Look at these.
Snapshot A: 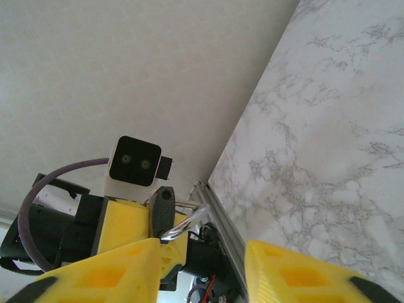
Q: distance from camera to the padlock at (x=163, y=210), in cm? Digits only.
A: 13.9
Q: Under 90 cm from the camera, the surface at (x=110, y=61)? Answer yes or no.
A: Yes.
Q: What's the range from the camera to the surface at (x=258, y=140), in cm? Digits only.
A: 52.6
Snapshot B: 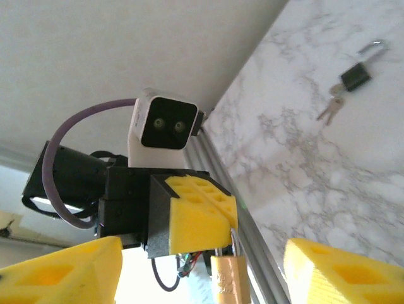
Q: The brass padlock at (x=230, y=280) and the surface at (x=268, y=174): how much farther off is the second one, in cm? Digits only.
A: 25.3
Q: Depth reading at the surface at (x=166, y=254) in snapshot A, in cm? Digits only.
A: 15.6
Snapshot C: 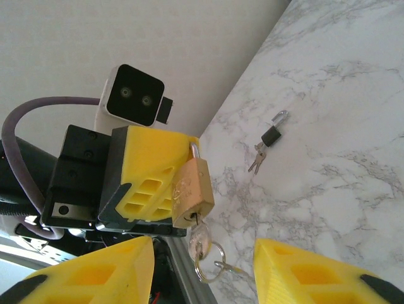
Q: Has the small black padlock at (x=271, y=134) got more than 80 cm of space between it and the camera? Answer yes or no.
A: No.
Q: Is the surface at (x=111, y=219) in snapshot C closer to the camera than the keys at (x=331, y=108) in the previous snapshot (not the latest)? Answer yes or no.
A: Yes.
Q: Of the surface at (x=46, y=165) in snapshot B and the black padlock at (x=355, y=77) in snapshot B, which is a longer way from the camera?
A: black padlock at (x=355, y=77) in snapshot B
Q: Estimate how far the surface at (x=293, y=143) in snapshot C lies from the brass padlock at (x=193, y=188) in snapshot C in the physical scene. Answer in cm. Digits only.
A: 29.1
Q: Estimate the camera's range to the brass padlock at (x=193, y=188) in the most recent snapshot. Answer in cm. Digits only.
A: 10.6
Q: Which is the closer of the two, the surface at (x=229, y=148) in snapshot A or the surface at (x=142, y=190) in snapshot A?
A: surface at (x=142, y=190) in snapshot A
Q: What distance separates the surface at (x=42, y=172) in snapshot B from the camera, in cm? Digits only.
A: 17.9
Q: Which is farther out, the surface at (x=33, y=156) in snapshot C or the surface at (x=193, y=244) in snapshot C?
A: surface at (x=33, y=156) in snapshot C
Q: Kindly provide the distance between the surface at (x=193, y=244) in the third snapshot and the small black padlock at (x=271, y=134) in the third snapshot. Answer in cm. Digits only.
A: 32.3
